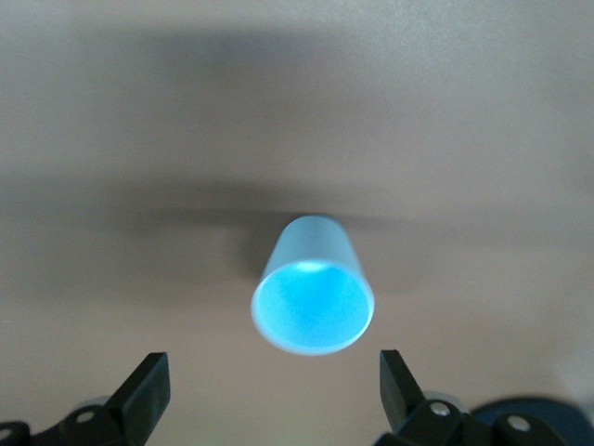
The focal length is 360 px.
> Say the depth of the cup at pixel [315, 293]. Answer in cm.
roughly 29.3 centimetres
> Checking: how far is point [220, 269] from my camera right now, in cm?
roughly 32.2 centimetres
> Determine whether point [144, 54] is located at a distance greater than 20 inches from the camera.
no
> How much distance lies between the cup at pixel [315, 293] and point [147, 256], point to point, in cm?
roughly 15.3 centimetres
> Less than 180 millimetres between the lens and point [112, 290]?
no
